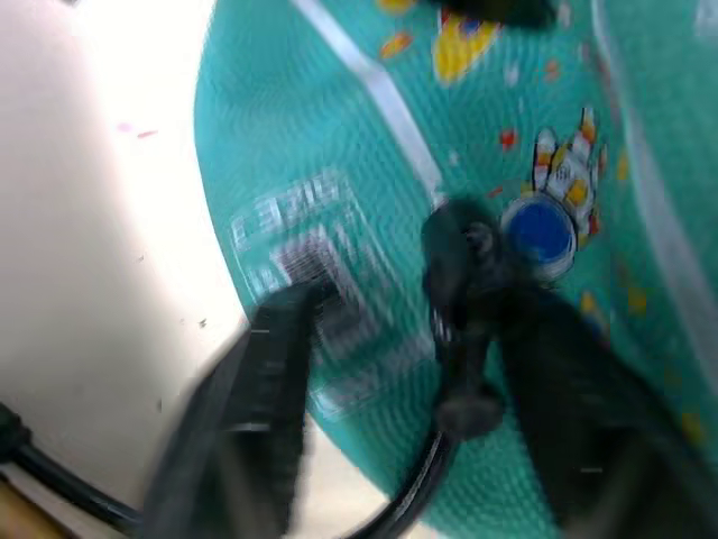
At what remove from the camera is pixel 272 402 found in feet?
0.202

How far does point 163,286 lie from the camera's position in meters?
0.181

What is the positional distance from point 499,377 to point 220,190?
0.080m

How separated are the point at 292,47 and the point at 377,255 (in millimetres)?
56

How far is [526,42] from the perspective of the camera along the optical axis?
0.091 metres

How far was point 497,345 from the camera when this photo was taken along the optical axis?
0.087 m

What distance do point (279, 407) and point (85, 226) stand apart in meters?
0.164

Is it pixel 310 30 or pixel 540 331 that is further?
pixel 310 30

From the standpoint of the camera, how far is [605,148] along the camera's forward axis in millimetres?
86

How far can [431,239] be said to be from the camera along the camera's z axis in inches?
3.50

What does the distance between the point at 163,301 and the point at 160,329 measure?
11mm

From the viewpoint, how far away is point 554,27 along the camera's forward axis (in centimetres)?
8.7

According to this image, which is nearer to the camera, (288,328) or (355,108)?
(288,328)

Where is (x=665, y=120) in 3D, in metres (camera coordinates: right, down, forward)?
(0.047, -0.023, 0.068)

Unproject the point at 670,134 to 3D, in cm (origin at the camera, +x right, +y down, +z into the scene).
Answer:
(4.8, -2.1, 6.8)

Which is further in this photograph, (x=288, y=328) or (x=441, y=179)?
(x=441, y=179)

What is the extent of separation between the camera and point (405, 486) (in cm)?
9.4

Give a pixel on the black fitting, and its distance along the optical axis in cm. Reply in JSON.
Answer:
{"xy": [465, 276], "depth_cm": 7.8}
